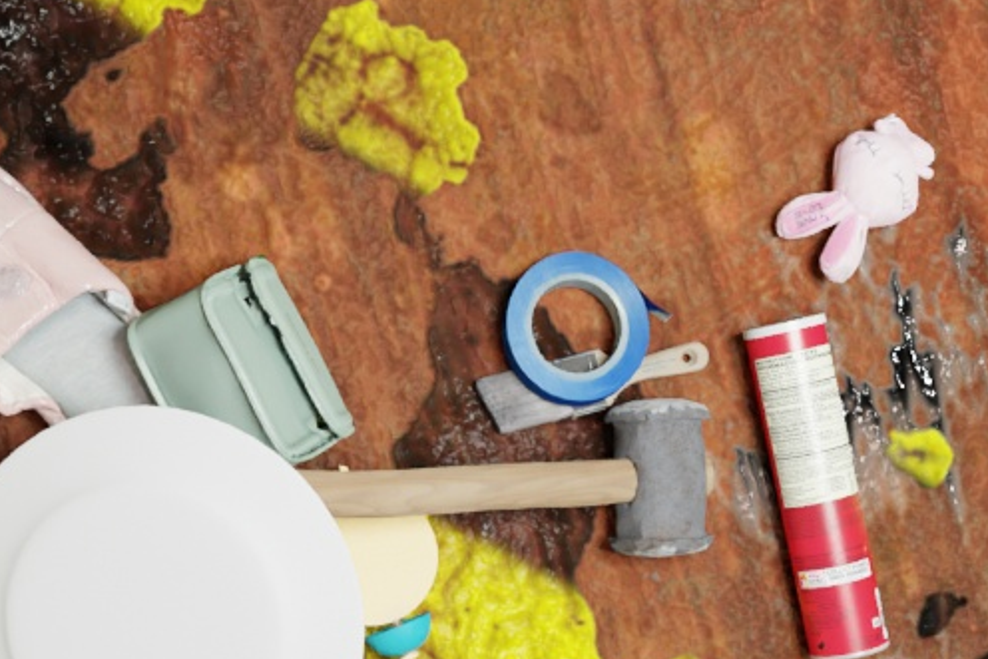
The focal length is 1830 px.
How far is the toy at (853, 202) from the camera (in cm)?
115.4
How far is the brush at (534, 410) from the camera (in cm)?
115.2
